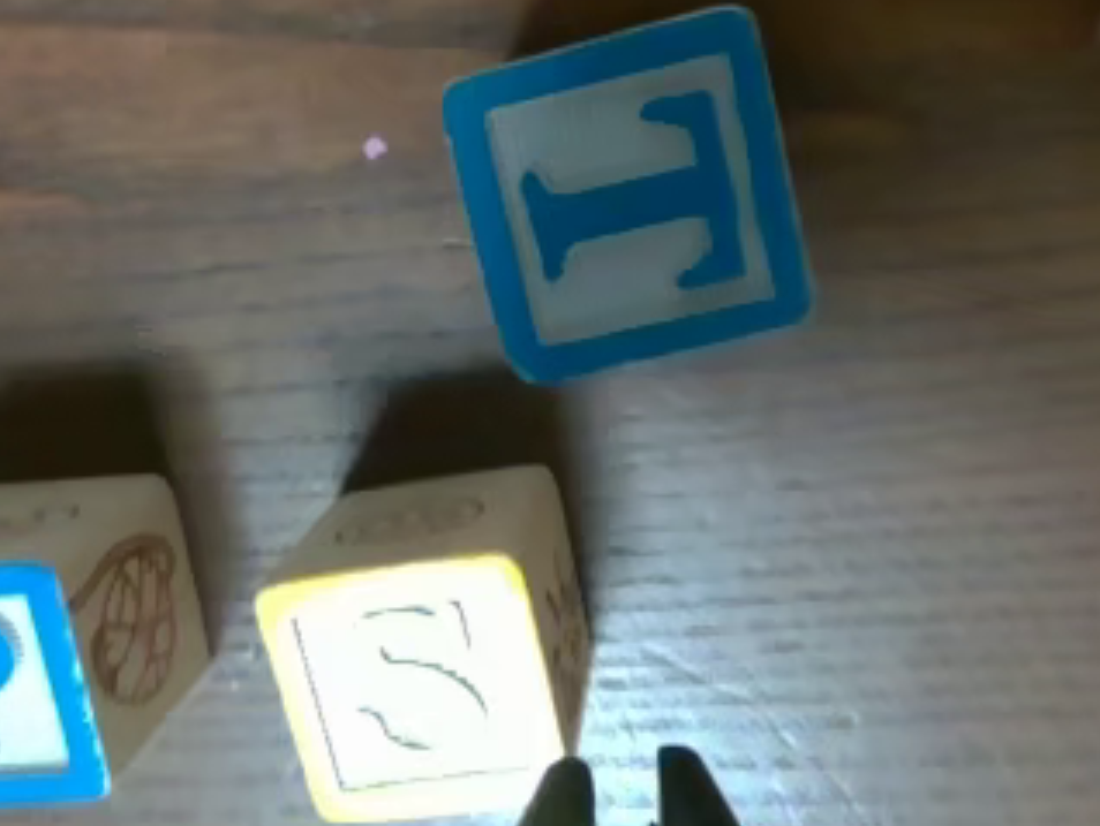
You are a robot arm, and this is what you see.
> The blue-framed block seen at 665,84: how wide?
30 mm
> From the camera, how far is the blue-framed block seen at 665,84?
102 mm
